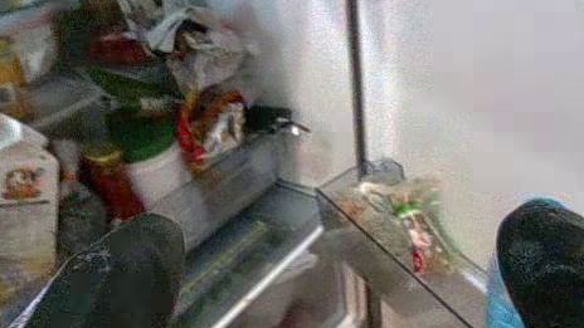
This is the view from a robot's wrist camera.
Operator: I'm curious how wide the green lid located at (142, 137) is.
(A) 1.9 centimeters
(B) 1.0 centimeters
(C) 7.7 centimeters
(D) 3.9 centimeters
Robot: C
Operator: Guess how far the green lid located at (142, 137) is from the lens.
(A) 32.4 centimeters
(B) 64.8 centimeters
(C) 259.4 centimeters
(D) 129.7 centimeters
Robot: B
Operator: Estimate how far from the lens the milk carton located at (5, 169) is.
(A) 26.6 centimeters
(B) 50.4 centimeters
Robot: B
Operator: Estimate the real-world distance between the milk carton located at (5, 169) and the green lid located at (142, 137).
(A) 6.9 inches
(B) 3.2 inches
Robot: A
